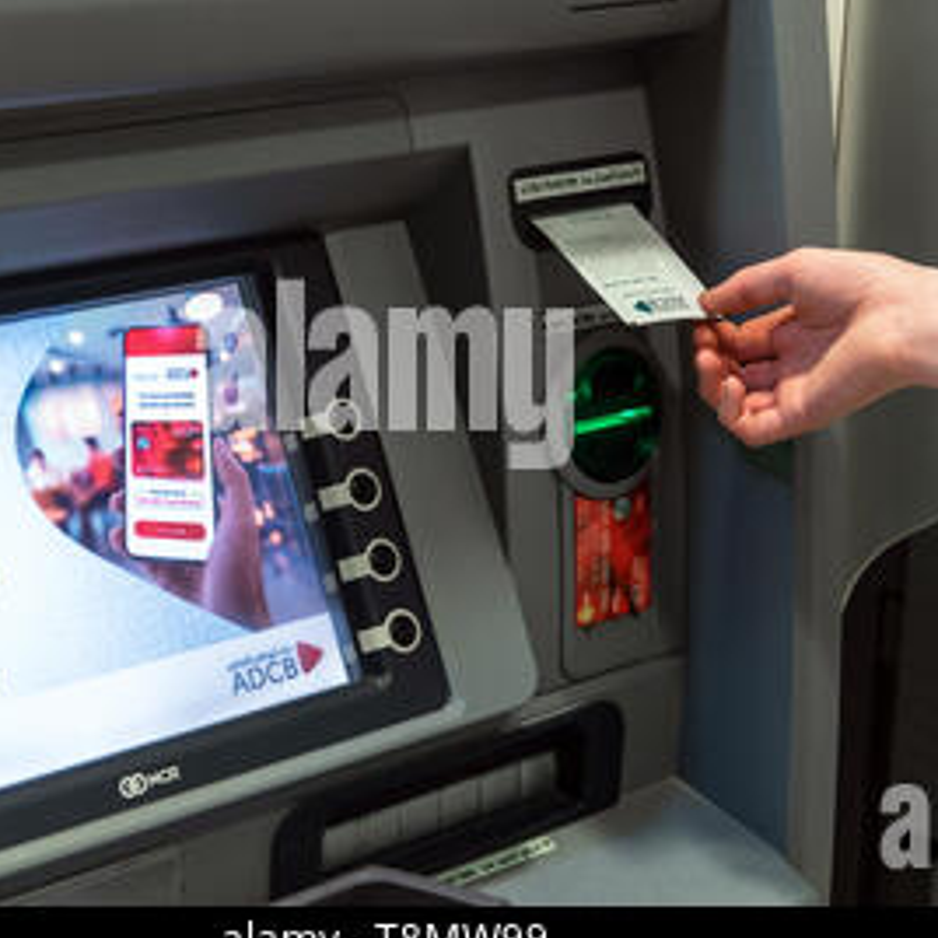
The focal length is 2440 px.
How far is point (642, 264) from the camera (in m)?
1.311
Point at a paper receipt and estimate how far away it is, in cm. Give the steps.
Position in the image: (624, 264)
Endpoints: (551, 215), (705, 316)
Apparent size = √((705 - 551)² + (316 - 215)²) = 184 px
Real size ≈ 9.9 cm
Distance = focal length · real size / apparent size = 2440 · 9.9 / 184 = 131.3 cm
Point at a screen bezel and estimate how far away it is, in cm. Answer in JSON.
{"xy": [75, 785], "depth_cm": 122.4}
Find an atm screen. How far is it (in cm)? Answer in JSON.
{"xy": [40, 540], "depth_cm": 124.4}
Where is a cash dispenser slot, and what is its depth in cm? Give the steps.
Position in the image: (456, 803)
Endpoints: (271, 866), (621, 750)
Apparent size = √((621 - 271)² + (866 - 750)²) = 369 px
Real size ≈ 20.5 cm
Distance = focal length · real size / apparent size = 2440 · 20.5 / 369 = 135.6 cm
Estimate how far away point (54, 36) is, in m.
1.123
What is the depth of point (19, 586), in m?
1.237
